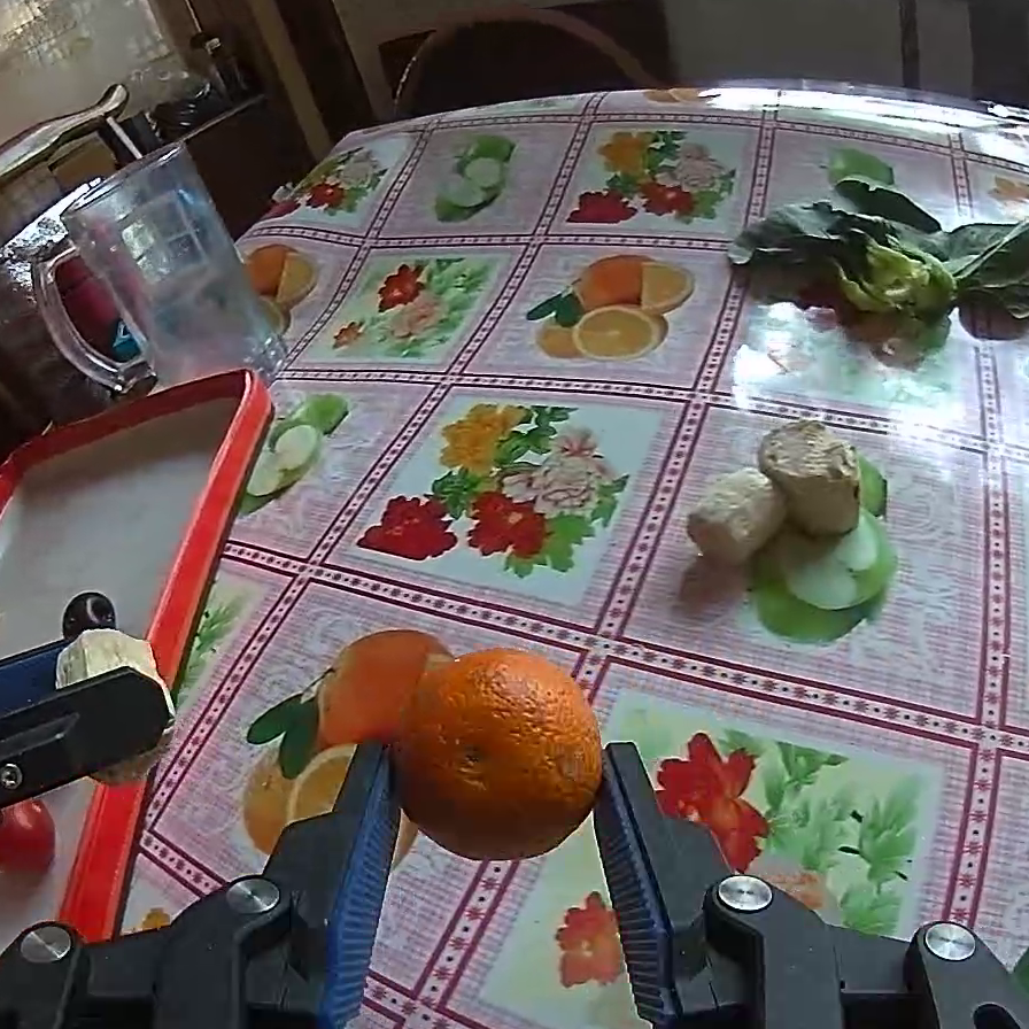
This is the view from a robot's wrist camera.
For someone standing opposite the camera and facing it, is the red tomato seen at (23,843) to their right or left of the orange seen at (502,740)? right
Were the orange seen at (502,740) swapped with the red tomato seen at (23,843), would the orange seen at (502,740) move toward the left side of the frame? yes
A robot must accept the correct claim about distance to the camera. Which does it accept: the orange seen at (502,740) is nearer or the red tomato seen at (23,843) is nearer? the orange is nearer
